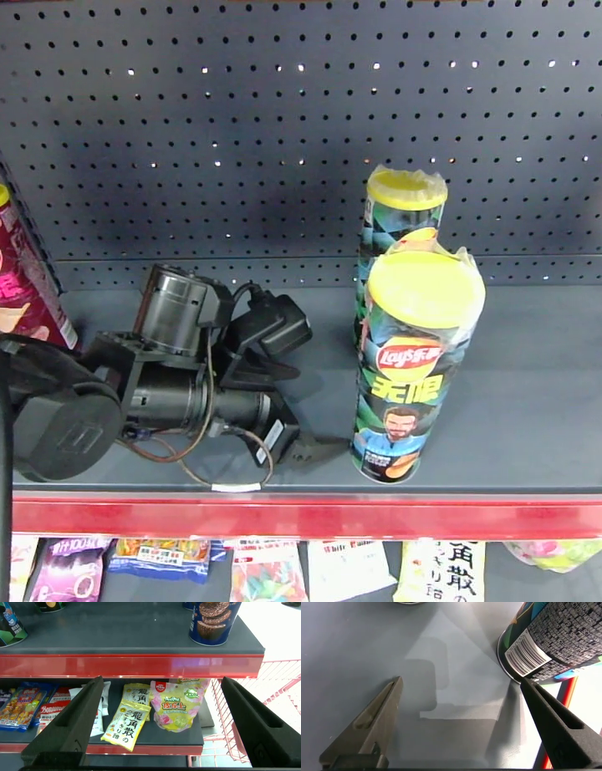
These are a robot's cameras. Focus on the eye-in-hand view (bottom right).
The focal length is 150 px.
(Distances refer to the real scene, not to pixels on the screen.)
Q: Straight-line distance, pixel (361,688) to pixel (402,659)? Reply in plain English.
A: That's roughly 1.7 inches.
Q: Straight-line distance, pixel (560,671) to the can at pixel (555,639)? Reply in plain English.
A: That's roughly 1.2 inches.
Q: Straight-line distance, pixel (559,639) to pixel (398,639)? Reply in plain English.
A: That's roughly 5.0 inches.
Q: Straight-line distance, pixel (472,649) to pixel (403,701)? Reply in plain English.
A: That's roughly 3.1 inches.
Q: How far into the scene is pixel (559,639), counting from the camera? Reply in plain English.
A: Close to 3.5 inches.
Q: I'd like the distance from the camera to pixel (398,639). Reply in plain English.
A: It's roughly 5.6 inches from the lens.
Q: How far off is the can at pixel (555,639) from whoever took this picture? Reply in plain English.
A: The can at pixel (555,639) sits about 3.6 inches away.
